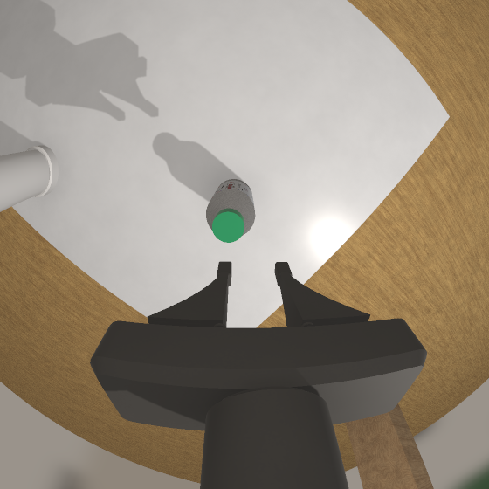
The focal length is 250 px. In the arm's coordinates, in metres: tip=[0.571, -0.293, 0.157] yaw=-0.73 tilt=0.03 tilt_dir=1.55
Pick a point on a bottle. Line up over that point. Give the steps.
Bottle: at (229, 217)
Spot straight below the gripper: (250, 222)
Error right in the picture ≈ -0.019 m
Error up in the picture ≈ 0.014 m
Picture right, in the arm's axes = (cos(yaw), sin(yaw)) = (cos(-0.73), sin(-0.73)) = (0.745, -0.667)
Picture up, in the arm's axes = (-sin(yaw), cos(yaw)) = (0.667, 0.745)
Move = error right × picture right + error up × picture up = -0.019 × (0.745, -0.667) + 0.014 × (0.667, 0.745) = (-0.005, 0.023) m
Target = tip + move = (0.571, -0.293) + (-0.005, 0.023) = (0.566, -0.270) m
Length of the move = √((-0.005)² + 0.023²) = 0.024 m
Lined up before the move (within 0.02 m)? 0.024 ≥ 0.02, so no
